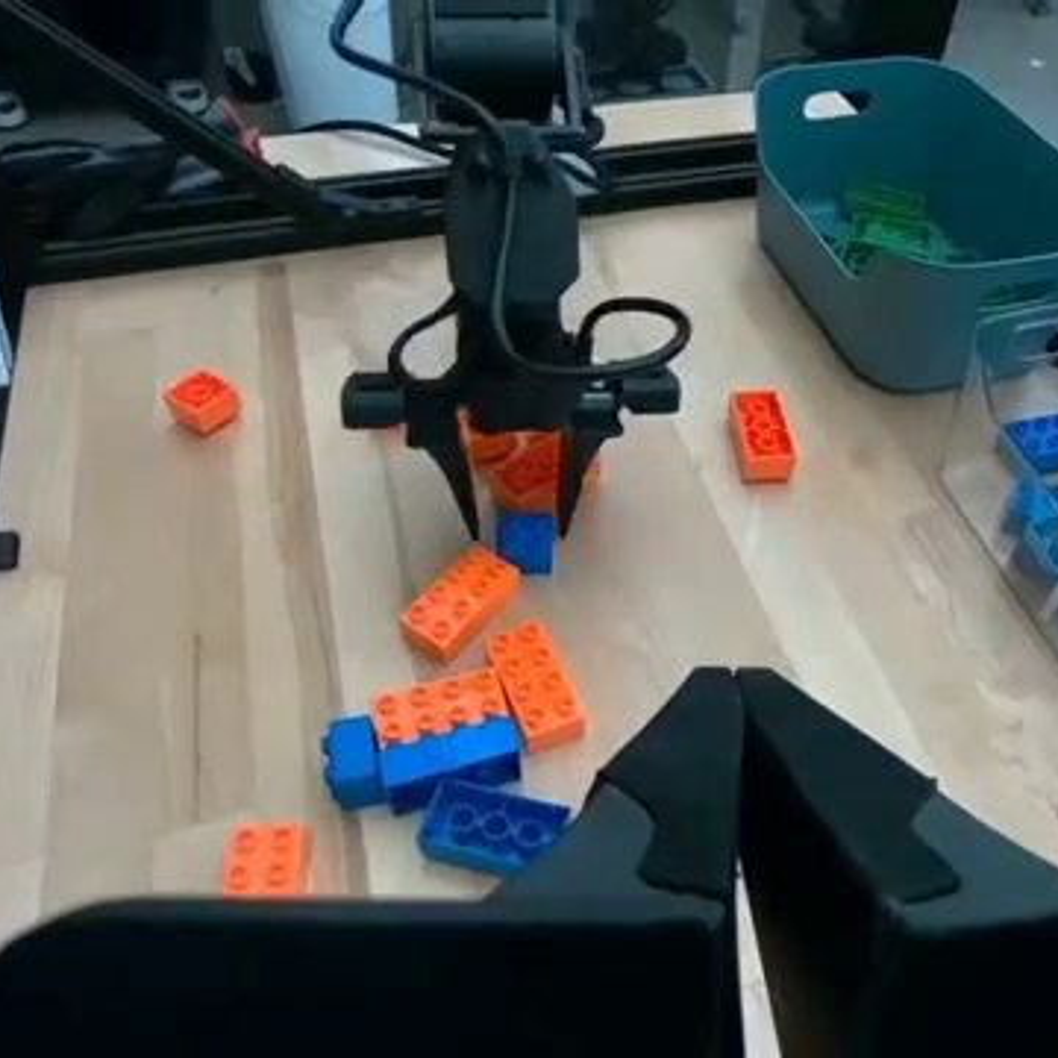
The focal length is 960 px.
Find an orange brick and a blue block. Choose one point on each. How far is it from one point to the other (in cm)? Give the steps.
Orange brick: at (551, 718), depth: about 47.3 cm
Blue block: at (486, 833), depth: about 43.2 cm
Gap across the image: about 5.1 cm
Depth gap = 47.3 - 43.2 = 4.1 cm
Straight-line distance = sqrt(gap across the image^2 + depth gap^2) = sqrt(5.1^2 + 4.1^2) = 6.5 cm
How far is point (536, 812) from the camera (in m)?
0.438
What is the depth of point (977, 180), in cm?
75.3
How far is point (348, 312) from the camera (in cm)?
69.7
